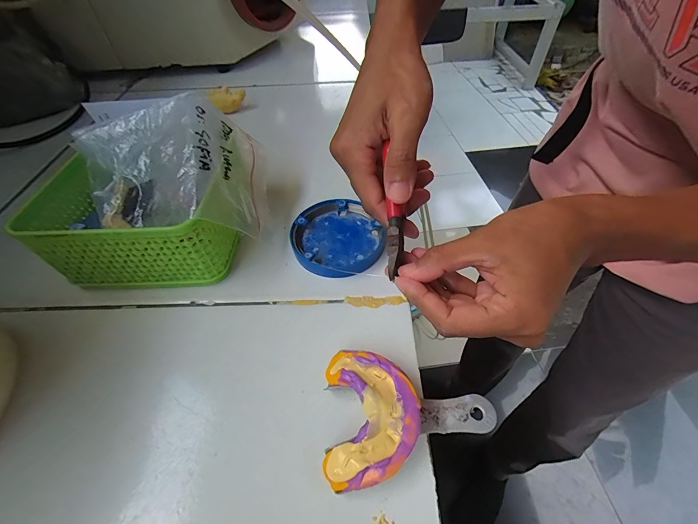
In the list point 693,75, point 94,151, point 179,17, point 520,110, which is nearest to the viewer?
point 693,75

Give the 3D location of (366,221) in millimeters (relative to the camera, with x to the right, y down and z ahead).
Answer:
(16, -36, 286)

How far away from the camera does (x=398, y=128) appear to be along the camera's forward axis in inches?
7.95

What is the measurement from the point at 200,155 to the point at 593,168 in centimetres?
45.6

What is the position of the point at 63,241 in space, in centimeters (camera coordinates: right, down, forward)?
(-18.7, -1.4, 20.9)

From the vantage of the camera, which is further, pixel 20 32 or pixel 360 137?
pixel 20 32

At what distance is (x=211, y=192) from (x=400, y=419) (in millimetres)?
190

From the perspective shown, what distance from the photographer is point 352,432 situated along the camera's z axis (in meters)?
0.41

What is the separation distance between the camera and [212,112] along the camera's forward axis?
0.813 feet

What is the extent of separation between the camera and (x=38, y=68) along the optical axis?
0.41 metres

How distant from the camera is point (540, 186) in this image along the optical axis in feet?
1.56

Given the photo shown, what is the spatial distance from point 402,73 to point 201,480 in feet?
1.46

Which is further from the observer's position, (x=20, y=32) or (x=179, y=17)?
(x=179, y=17)

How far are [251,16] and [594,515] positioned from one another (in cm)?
129.5

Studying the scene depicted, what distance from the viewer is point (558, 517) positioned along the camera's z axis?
0.78 metres

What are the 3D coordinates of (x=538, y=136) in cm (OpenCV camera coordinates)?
(124.1, -82.2, 206.4)

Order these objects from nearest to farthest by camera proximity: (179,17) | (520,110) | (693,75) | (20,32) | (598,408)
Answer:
(693,75), (20,32), (598,408), (179,17), (520,110)

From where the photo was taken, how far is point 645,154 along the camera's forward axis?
0.33 meters

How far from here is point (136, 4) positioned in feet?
1.86

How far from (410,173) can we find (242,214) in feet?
0.41

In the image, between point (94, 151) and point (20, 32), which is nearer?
point (94, 151)

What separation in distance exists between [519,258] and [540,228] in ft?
0.08

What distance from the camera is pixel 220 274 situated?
0.25 m
